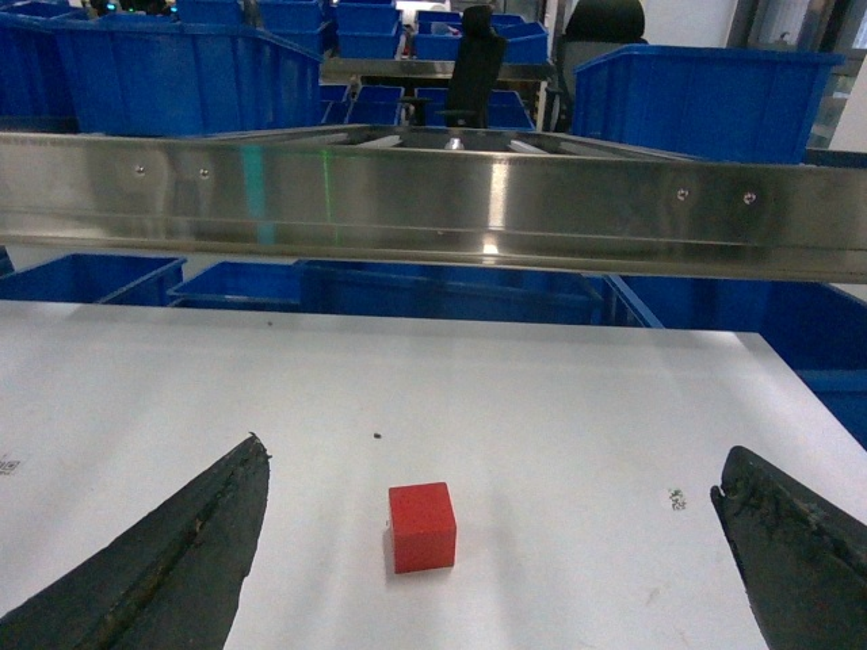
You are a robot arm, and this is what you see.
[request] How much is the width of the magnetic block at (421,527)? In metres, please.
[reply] Roughly 0.036 metres.
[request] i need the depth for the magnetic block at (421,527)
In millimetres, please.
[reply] Roughly 299 millimetres.
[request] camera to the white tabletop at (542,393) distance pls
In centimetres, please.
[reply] Roughly 47.1 centimetres.
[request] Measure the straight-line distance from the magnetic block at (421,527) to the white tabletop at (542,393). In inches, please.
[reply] Roughly 8.1 inches.
